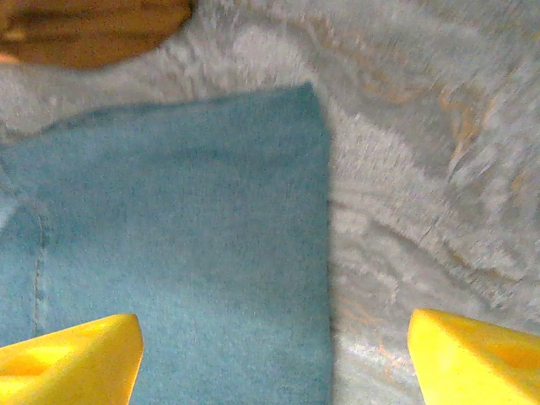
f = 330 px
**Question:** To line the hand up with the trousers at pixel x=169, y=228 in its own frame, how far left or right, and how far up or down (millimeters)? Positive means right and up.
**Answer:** -70, -39

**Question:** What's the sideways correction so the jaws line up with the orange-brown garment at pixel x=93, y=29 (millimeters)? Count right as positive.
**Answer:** -142

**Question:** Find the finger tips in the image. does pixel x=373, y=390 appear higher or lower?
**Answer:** lower

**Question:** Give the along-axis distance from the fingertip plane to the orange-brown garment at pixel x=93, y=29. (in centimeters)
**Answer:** 22.6

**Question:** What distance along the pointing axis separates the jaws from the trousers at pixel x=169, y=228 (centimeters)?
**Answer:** 12.6

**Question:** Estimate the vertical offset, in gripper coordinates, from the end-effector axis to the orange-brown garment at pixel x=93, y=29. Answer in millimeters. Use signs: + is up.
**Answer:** 86

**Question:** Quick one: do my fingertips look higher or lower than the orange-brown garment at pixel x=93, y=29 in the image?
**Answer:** lower

